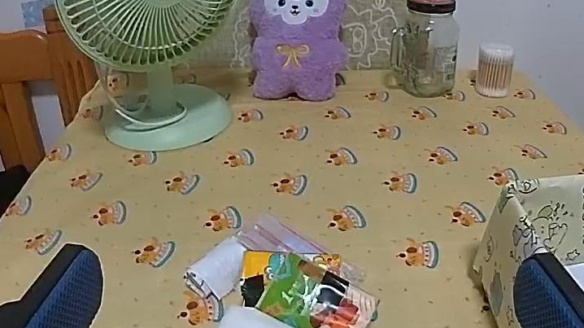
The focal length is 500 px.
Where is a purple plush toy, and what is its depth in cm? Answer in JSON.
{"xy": [298, 5], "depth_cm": 70.2}
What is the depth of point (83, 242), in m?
0.43
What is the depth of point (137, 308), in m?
0.36
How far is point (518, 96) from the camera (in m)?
0.73
